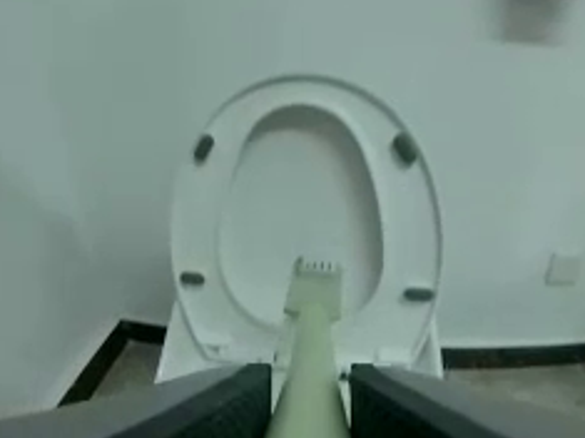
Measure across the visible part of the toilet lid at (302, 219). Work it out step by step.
True size ≈ 36.1 cm
Edges: (173, 218), (439, 222)
Size in the image = sqrt((439 - 173)^2 + (222 - 218)^2) = 266 px
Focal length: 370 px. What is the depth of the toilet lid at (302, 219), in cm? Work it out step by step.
Depth = focal length * true size / size in the image = 370 * 36.1 / 266 = 50.2 cm
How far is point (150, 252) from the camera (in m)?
0.95
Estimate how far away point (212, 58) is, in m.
0.75
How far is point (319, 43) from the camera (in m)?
0.71
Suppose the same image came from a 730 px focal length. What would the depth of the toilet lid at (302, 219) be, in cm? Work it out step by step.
Depth = focal length * true size / size in the image = 730 * 36.1 / 266 = 99.1 cm
